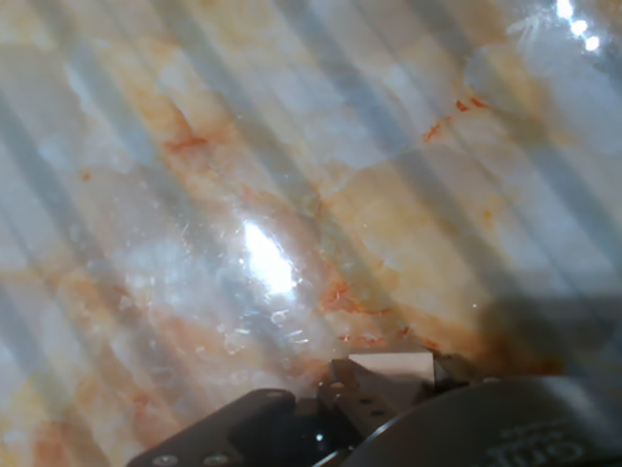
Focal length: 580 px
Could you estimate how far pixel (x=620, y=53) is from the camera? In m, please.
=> I'd say 0.247 m.
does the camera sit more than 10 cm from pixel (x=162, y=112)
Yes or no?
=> yes
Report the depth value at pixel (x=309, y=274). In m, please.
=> 0.246 m or so.
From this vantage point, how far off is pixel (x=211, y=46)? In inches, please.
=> It's roughly 10.2 in from the lens.
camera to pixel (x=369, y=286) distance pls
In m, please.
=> The depth is 0.243 m.
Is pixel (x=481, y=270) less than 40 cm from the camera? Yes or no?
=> yes
